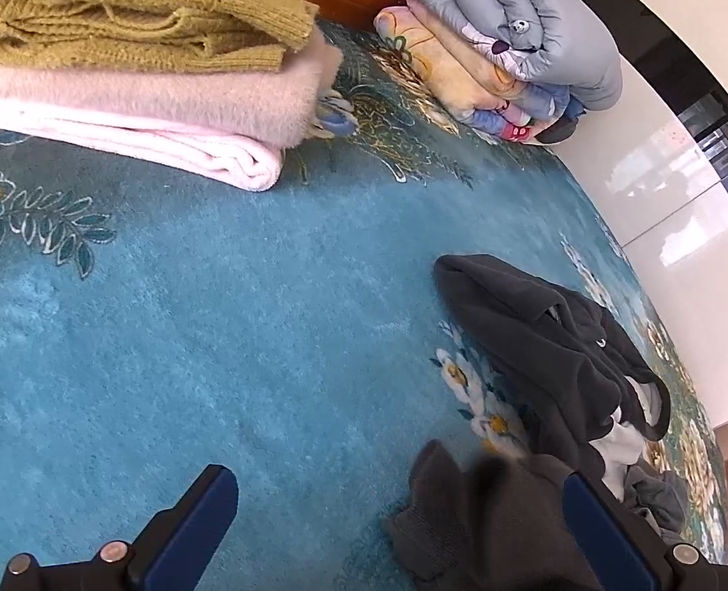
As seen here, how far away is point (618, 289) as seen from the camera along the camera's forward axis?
872 mm

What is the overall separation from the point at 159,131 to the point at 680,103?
11.411ft

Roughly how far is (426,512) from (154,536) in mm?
185

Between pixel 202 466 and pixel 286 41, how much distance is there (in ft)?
0.890

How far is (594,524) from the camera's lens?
7.4 cm

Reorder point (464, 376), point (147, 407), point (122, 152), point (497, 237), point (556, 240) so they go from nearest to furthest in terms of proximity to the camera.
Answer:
1. point (147, 407)
2. point (122, 152)
3. point (464, 376)
4. point (497, 237)
5. point (556, 240)

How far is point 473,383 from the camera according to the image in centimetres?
34.5

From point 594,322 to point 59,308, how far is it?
477 millimetres

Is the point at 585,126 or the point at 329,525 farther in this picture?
the point at 585,126

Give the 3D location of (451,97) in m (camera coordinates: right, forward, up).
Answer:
(0.173, 0.743, 0.424)

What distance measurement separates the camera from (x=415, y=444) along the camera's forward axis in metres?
0.270

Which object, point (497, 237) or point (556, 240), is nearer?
point (497, 237)

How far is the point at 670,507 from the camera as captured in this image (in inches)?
12.07

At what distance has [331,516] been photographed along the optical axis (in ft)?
0.670

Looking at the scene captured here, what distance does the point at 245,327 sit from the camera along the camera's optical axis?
0.809ft

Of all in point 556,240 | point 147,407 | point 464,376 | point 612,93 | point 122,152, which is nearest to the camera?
point 147,407

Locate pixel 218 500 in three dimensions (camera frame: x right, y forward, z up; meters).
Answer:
(-0.041, 0.091, -0.054)

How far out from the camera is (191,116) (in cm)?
24.3

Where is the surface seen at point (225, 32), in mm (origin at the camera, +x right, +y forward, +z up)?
(-97, 214, 184)

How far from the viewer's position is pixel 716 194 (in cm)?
104.1

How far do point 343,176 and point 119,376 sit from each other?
301mm

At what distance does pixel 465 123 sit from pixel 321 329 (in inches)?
26.87

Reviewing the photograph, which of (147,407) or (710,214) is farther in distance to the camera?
(710,214)
